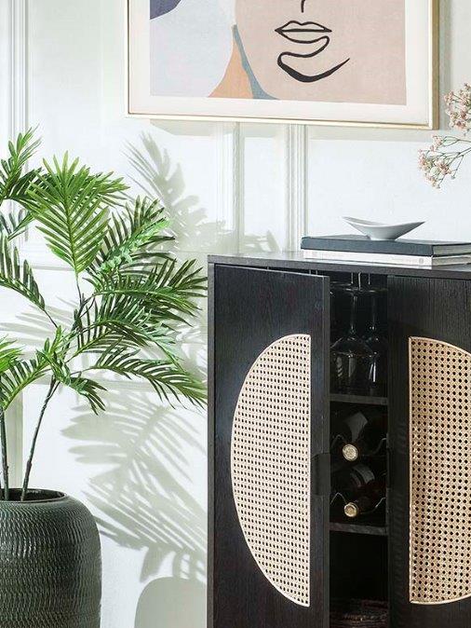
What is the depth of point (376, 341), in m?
5.970
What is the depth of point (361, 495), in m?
6.030
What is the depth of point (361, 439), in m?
6.023
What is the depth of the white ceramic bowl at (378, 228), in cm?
603.0
